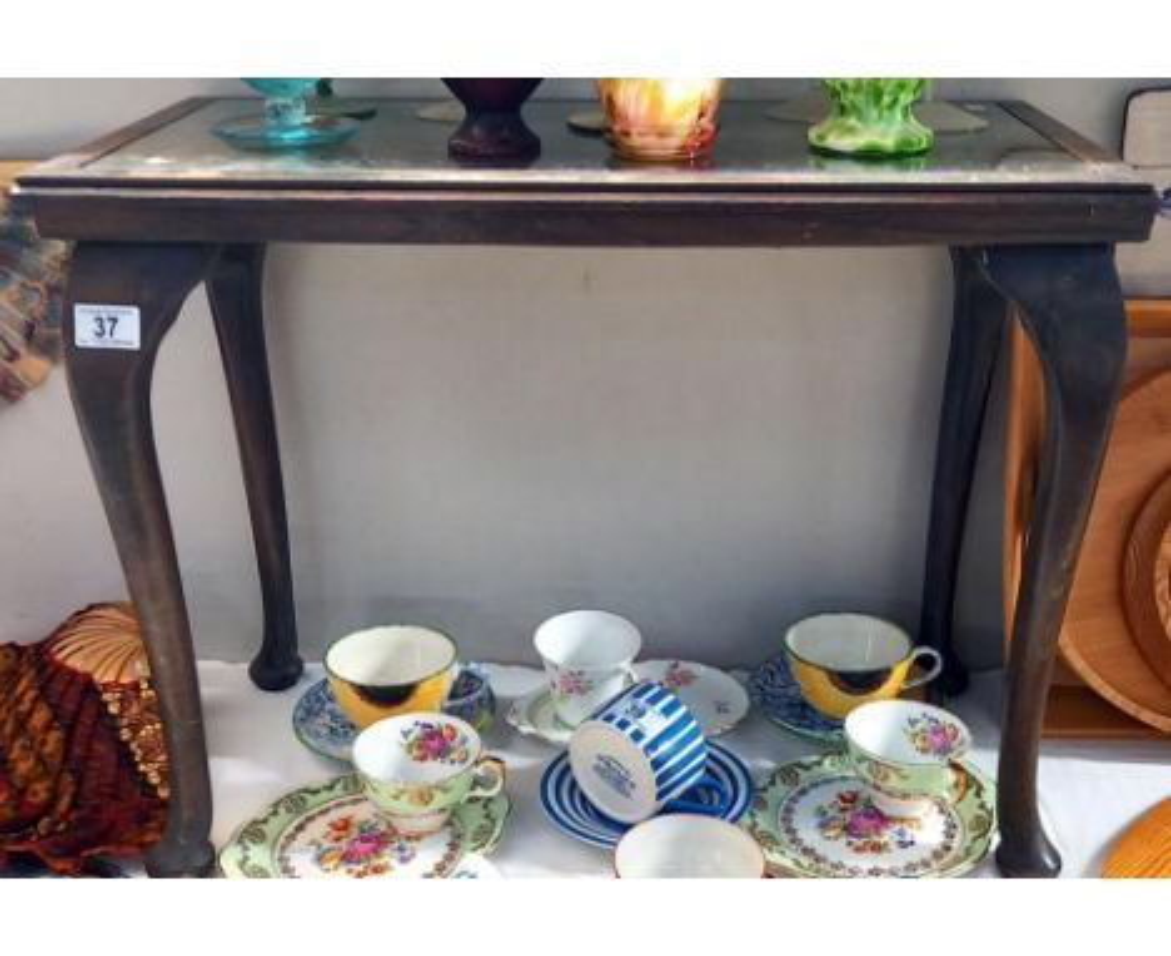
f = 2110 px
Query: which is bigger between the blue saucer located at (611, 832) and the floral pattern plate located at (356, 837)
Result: The floral pattern plate is larger.
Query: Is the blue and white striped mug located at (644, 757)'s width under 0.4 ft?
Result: Yes.
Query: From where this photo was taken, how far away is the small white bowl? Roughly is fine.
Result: About 4 ft.
